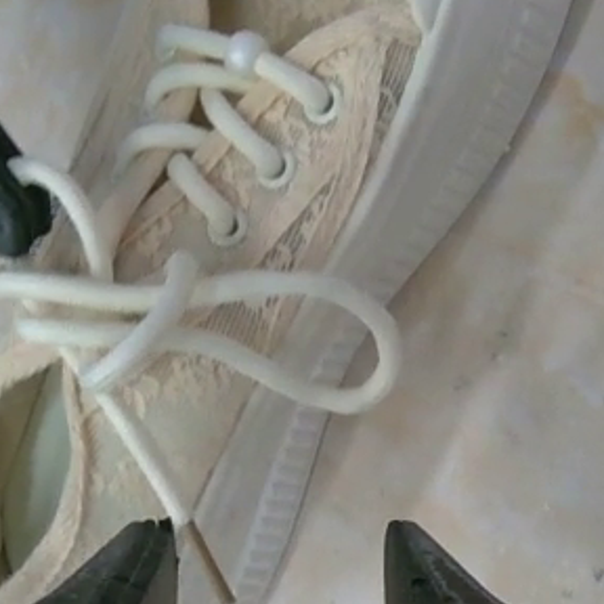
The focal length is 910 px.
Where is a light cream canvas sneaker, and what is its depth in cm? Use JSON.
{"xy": [338, 38], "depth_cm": 18.2}
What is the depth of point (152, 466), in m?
0.195
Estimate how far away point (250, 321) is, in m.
0.193
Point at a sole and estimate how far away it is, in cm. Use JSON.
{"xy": [491, 45], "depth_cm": 18.5}
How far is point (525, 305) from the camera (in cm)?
21.5
